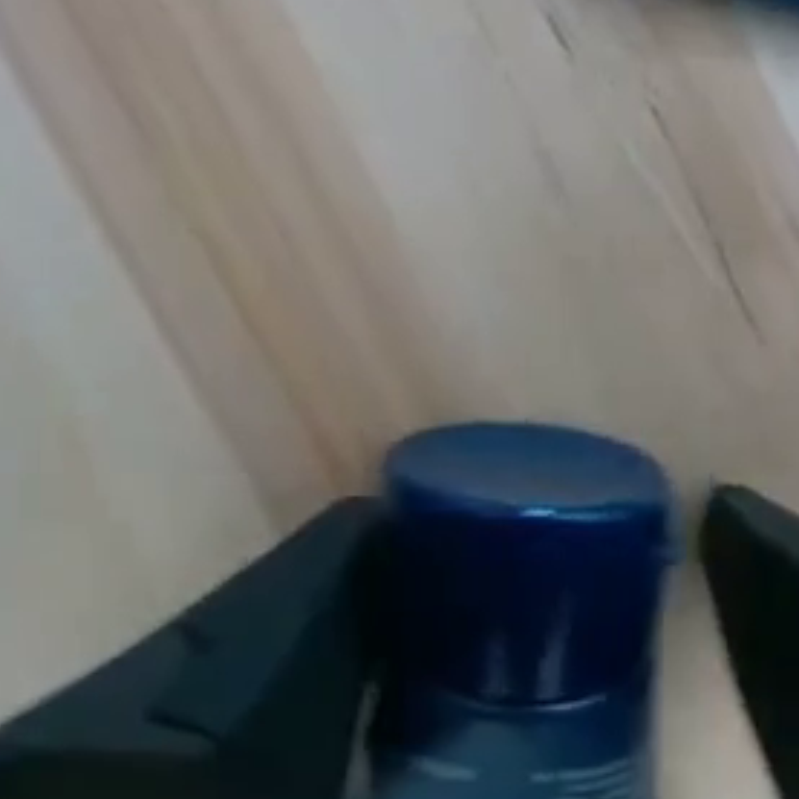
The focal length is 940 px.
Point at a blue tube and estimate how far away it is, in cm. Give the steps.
Pixel: (514, 636)
Endpoints: (367, 664), (652, 680)
Span in pixels = sqrt((652 - 367)^2 + (680 - 664)^2) = 285 px
Physical span: about 2.7 cm
Depth = focal length * physical span / span in pixels = 940 * 2.7 / 285 = 8.9 cm
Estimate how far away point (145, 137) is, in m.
0.092
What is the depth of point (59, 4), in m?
0.090
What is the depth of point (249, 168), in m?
0.092
